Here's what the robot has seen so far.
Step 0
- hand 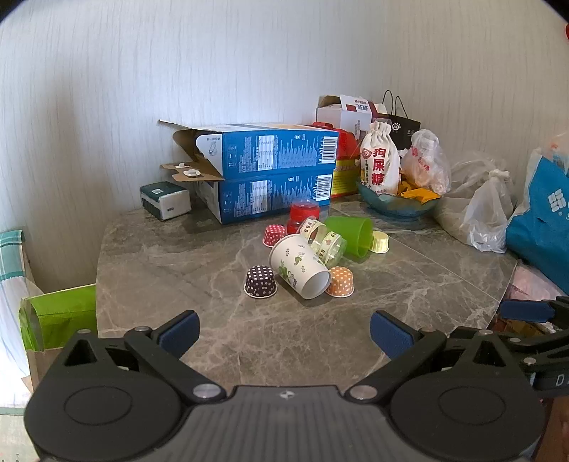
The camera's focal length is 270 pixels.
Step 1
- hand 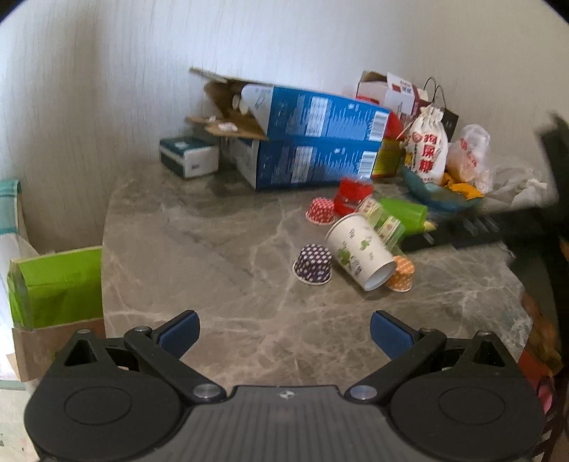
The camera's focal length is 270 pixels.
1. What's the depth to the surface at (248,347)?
0.235 meters
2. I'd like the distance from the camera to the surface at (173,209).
0.411 meters
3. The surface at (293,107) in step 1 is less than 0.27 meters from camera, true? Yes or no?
no
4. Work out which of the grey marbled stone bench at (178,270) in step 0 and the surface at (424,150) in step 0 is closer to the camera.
the grey marbled stone bench at (178,270) in step 0
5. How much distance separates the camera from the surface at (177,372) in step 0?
0.065 meters
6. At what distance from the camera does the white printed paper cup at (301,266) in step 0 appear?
0.359 meters
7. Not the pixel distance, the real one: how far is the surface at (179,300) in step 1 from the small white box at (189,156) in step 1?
0.337 meters
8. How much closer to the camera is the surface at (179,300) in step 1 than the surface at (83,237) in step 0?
0.335 meters
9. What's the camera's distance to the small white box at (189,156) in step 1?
0.483 meters
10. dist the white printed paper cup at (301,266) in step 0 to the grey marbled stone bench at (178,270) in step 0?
0.213 meters
